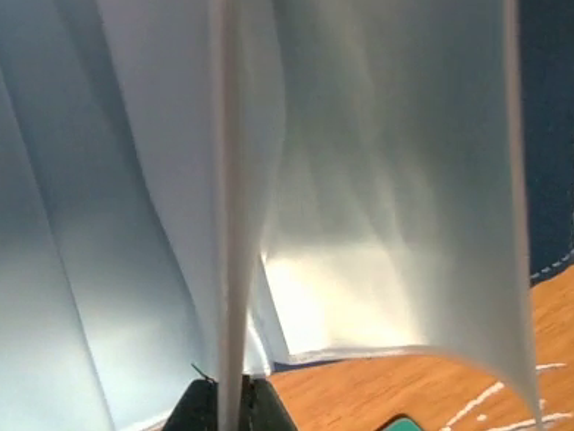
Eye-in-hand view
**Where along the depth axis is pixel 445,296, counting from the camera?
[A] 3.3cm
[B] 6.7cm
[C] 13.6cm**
C

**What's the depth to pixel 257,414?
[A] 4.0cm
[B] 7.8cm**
B

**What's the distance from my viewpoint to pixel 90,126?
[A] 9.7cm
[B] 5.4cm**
A

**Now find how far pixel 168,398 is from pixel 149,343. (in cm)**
1.5cm

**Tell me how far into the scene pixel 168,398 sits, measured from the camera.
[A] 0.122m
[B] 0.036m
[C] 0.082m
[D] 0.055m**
A

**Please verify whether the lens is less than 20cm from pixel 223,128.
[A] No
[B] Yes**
B

